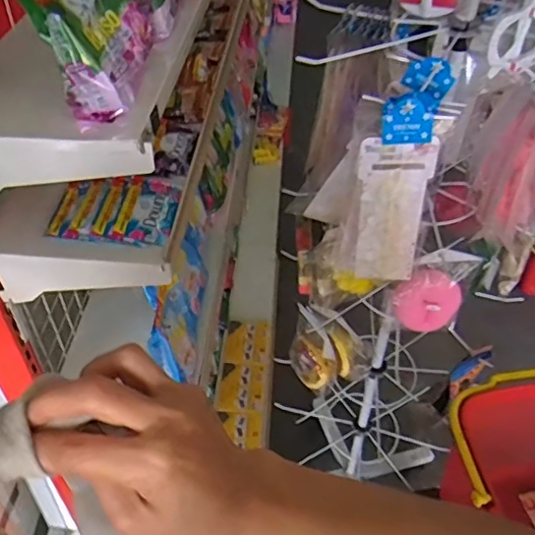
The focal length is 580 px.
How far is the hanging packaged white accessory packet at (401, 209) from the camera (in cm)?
64.8
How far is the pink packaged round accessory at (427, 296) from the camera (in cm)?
76.6
